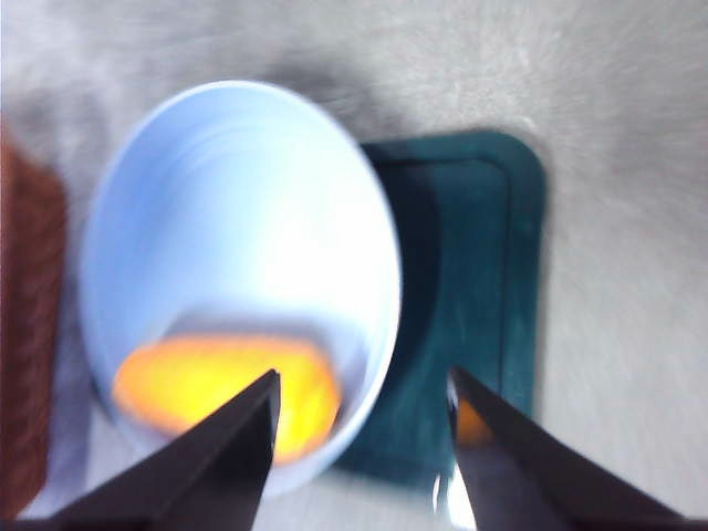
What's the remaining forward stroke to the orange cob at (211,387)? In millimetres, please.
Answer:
85
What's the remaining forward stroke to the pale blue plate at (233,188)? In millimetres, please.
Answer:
166
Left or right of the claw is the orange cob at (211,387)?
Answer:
left
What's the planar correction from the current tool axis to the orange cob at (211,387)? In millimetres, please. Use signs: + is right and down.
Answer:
[-69, 61]
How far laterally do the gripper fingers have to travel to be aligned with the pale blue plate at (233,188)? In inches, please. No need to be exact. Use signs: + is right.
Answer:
-3
